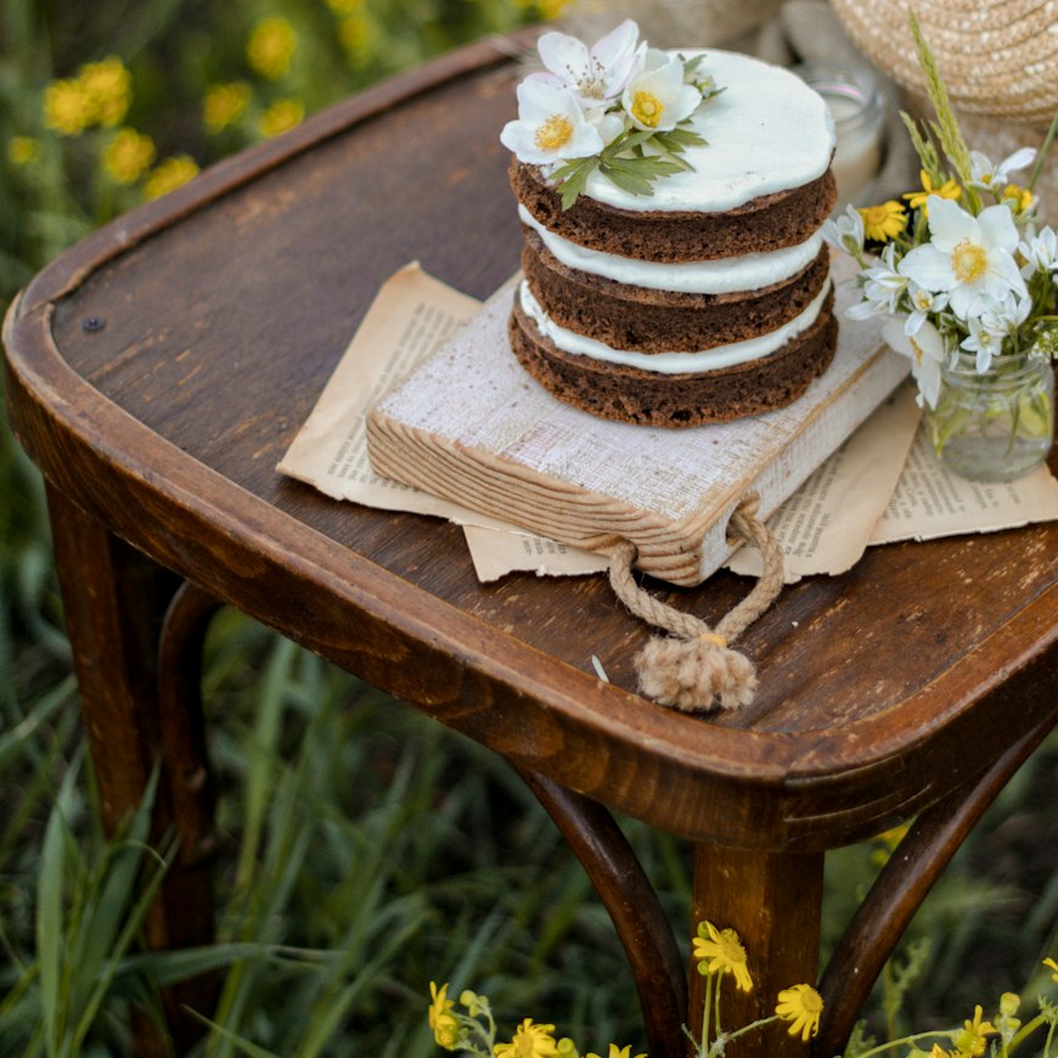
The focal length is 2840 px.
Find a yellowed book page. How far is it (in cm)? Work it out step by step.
Location: (371, 380)
Edges: (333, 499), (423, 273)
Size in pixels = √((423 - 333)² + (499 - 273)²) = 243 px
Real size ≈ 9.0 cm
Depth = focal length × real size / size in pixels = 2840 × 9.0 / 243 = 105.2 cm
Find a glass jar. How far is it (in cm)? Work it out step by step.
Location: (849, 124)
Edges: (839, 69), (864, 189)
Size in pixels = √((864 - 839)² + (189 - 69)²) = 123 px
Real size ≈ 4.8 cm
Depth = focal length × real size / size in pixels = 2840 × 4.8 / 123 = 110.8 cm
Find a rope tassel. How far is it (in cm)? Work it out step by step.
Location: (692, 640)
Edges: (667, 703), (755, 502)
Size in pixels = √((755 - 667)² + (703 - 502)²) = 219 px
Real size ≈ 7.0 cm
Depth = focal length × real size / size in pixels = 2840 × 7.0 / 219 = 90.8 cm
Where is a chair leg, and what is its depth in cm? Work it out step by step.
Location: (136, 739)
Edges: (60, 493), (189, 1040)
Size in pixels = √((189 - 60)² + (1040 - 493)²) = 562 px
Real size ≈ 22.3 cm
Depth = focal length × real size / size in pixels = 2840 × 22.3 / 562 = 112.7 cm
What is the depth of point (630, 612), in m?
0.95
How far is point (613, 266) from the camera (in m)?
0.95
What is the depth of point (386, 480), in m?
1.00
